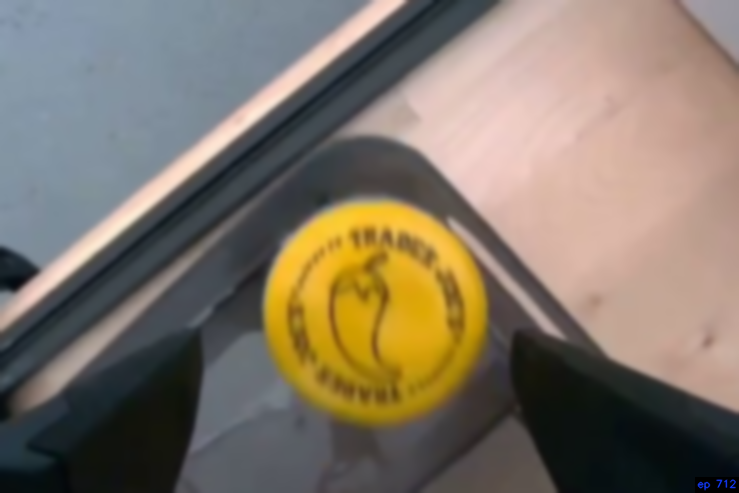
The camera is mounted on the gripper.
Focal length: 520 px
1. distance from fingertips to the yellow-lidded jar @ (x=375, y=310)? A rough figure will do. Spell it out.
One centimetre
